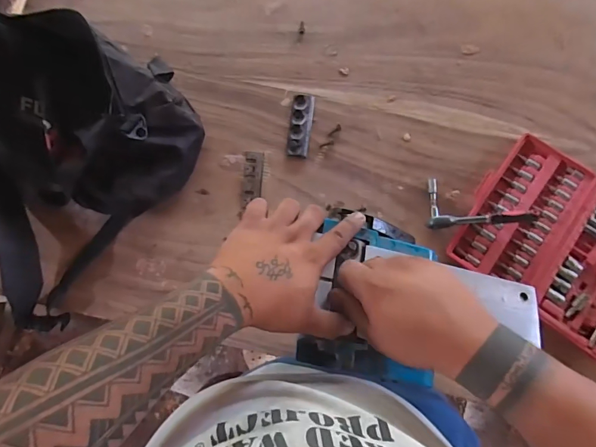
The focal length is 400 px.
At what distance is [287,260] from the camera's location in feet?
1.236

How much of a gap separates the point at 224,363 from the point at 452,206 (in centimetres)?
94.7

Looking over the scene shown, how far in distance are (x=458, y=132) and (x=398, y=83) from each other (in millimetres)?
126

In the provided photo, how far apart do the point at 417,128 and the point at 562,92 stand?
24.9cm

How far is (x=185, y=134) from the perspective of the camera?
1.905 feet

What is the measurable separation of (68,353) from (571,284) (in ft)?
2.114

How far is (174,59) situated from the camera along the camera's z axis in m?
0.652

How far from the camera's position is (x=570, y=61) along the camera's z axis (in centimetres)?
67.2

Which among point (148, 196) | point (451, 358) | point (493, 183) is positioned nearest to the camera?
point (451, 358)

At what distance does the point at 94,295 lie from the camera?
577 mm

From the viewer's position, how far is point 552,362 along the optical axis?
325mm

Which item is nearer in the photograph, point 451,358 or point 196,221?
point 451,358

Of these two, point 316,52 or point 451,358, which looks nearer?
point 451,358

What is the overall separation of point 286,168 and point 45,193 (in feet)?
1.201

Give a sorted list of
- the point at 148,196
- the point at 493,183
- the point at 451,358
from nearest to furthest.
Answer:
the point at 451,358, the point at 148,196, the point at 493,183

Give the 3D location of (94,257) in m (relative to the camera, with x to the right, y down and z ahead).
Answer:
(-0.308, 0.050, 0.589)

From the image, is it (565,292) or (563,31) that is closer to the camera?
(565,292)

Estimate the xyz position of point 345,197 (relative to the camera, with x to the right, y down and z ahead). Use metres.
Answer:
(0.074, -0.043, 0.629)

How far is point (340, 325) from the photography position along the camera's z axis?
0.401 metres

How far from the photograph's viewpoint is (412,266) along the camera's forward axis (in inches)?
14.54

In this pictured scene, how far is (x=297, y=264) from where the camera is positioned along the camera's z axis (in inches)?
14.92

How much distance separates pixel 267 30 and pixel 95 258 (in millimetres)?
469

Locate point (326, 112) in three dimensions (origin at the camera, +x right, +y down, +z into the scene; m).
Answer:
(0.045, -0.182, 0.646)
